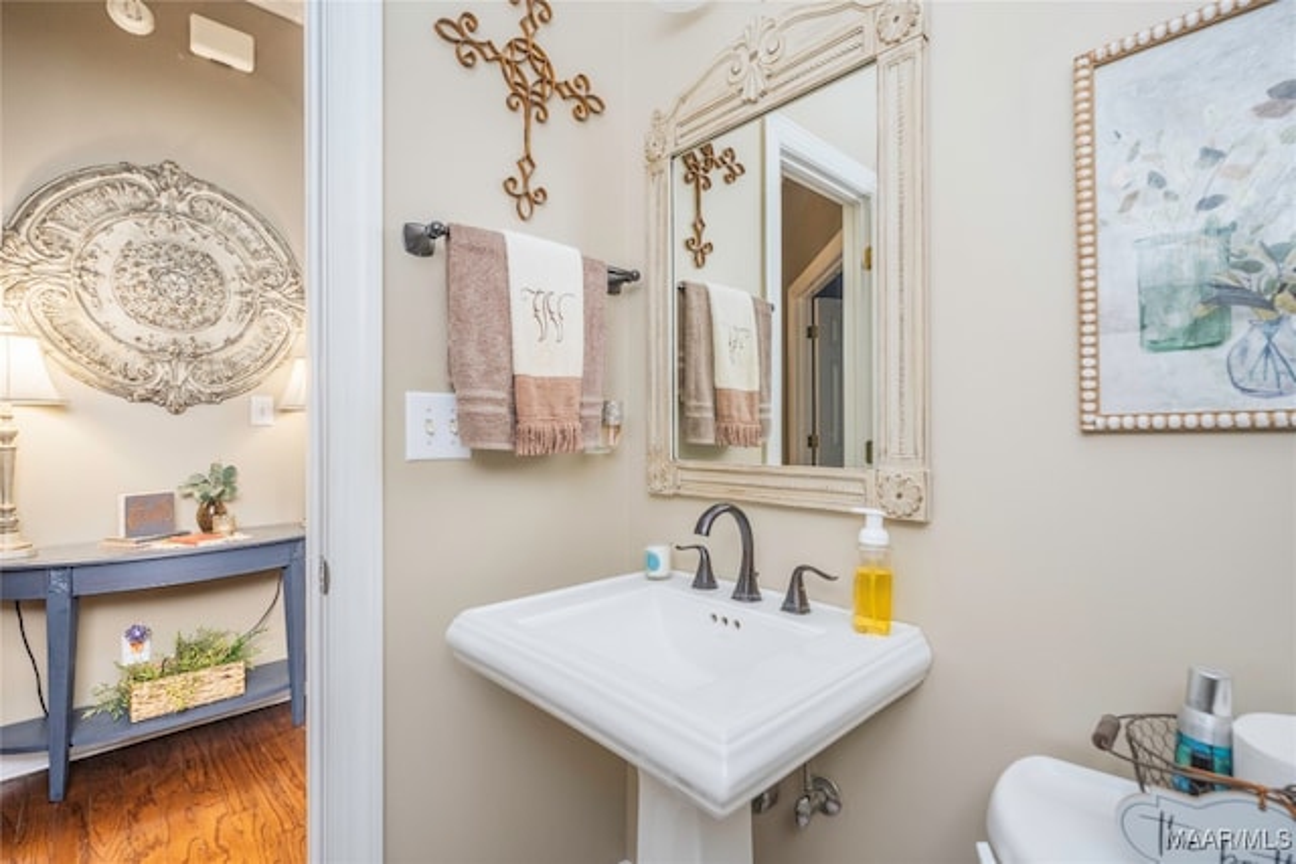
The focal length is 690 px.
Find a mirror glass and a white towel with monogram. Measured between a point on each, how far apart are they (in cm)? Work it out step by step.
Mirror glass: pixel (796, 264), depth: about 122.5 cm
White towel with monogram: pixel (545, 342), depth: about 121.4 cm
Gap in the image plane: about 46.5 cm
Depth gap = 122.5 - 121.4 = 1.1 cm
Straight-line distance = sqrt(gap in the image plane^2 + depth gap^2) = sqrt(46.5^2 + 1.1^2) = 46.5 cm
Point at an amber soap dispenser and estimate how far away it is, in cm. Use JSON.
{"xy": [873, 577], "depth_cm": 102.5}
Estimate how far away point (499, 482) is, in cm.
126.8
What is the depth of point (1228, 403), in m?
0.816
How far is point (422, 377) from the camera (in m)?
1.174
